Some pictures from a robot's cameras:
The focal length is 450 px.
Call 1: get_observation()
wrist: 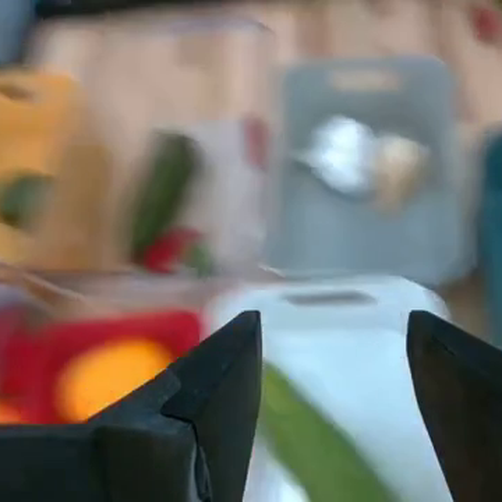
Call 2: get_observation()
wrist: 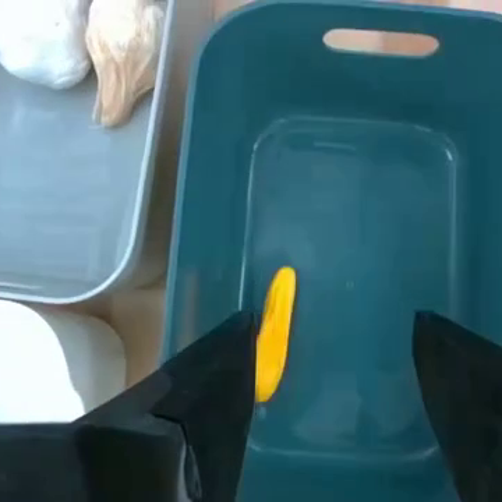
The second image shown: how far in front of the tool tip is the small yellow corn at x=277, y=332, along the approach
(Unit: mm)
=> around 93 millimeters
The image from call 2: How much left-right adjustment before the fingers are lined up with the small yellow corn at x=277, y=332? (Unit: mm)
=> left 18 millimeters
